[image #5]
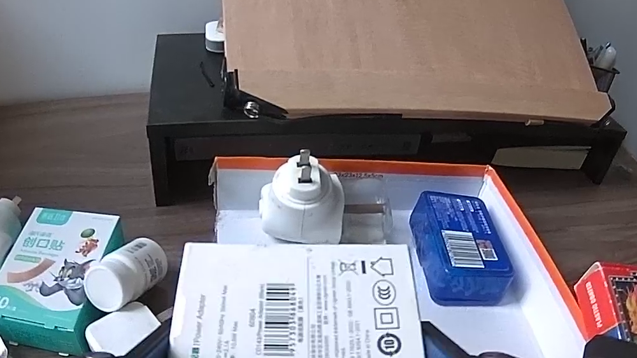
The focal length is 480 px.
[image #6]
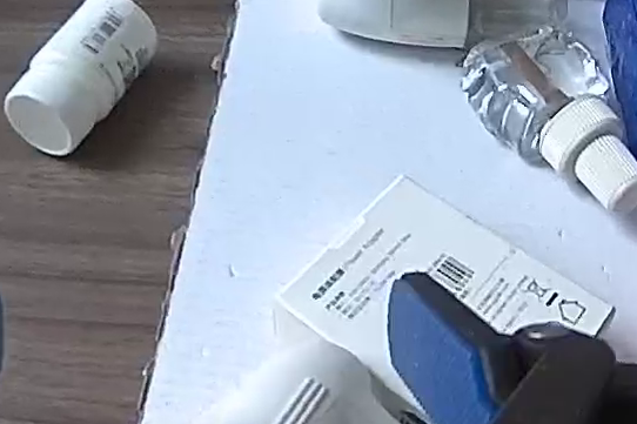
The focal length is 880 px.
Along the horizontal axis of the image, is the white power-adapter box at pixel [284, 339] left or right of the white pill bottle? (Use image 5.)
right
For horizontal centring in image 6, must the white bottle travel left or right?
right
